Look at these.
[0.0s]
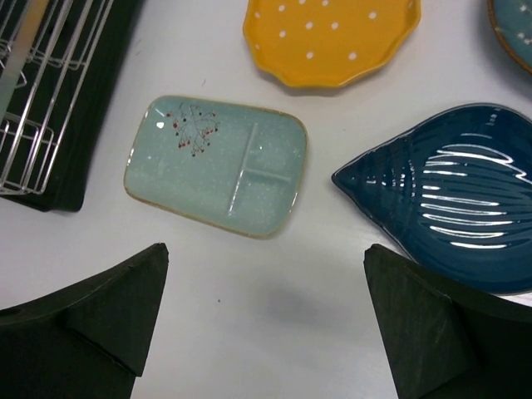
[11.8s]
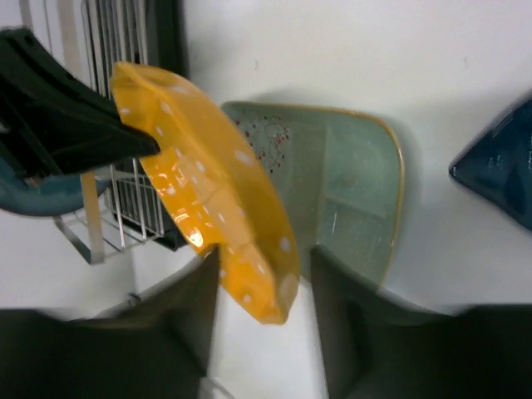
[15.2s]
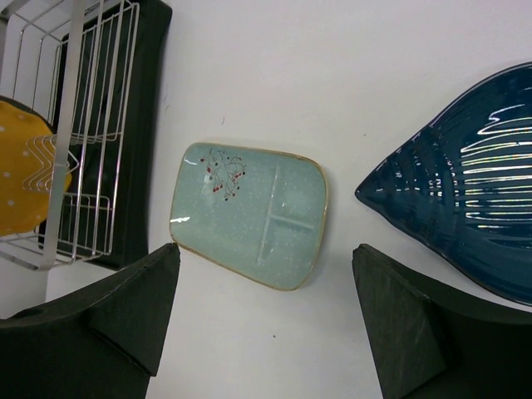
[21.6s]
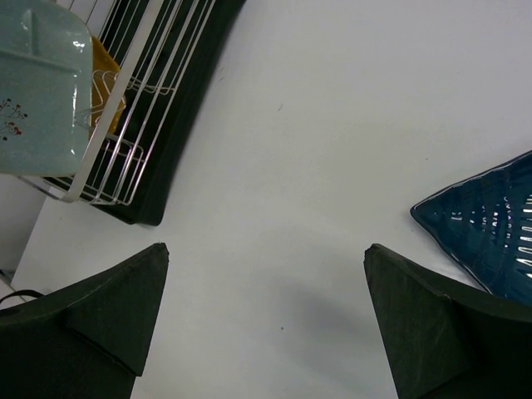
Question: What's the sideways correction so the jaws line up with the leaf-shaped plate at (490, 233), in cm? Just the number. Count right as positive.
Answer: 18.3

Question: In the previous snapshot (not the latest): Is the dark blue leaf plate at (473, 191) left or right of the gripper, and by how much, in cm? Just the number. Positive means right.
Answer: 15.4

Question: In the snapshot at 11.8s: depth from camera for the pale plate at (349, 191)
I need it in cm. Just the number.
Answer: 24.4

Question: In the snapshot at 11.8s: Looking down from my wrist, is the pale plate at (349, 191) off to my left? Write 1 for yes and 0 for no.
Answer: 0

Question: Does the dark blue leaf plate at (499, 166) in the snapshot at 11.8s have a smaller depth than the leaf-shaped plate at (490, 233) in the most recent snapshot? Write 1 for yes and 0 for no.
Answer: 1

